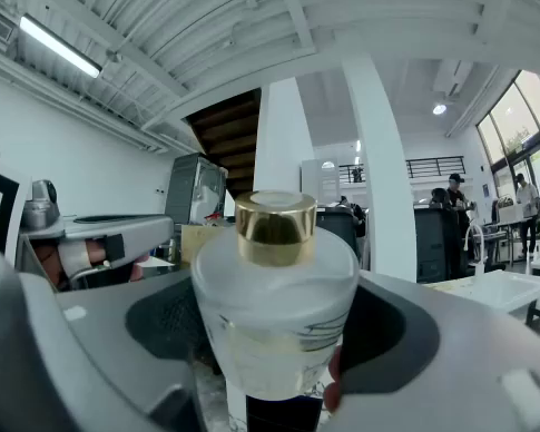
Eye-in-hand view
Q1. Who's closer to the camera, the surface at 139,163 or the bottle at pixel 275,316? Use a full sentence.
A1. Of the surface at 139,163 and the bottle at pixel 275,316, the camera is closer to the bottle at pixel 275,316.

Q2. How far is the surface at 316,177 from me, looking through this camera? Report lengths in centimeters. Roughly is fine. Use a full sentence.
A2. From where the picture was taken, the surface at 316,177 is about 225 centimeters away.

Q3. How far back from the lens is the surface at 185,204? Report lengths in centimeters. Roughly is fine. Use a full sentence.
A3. In camera coordinates, the surface at 185,204 has a depth of 177 centimeters.

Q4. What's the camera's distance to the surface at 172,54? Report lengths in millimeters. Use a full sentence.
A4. Along the camera's viewing axis, the surface at 172,54 is 1190 millimeters out.

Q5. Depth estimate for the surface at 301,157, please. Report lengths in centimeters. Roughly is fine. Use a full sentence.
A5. From the viewpoint of this photo, the surface at 301,157 is 250 centimeters away.

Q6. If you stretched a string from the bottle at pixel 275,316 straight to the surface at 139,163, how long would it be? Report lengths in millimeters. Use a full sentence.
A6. A straight line from the bottle at pixel 275,316 to the surface at 139,163 would be 3773 millimeters long.

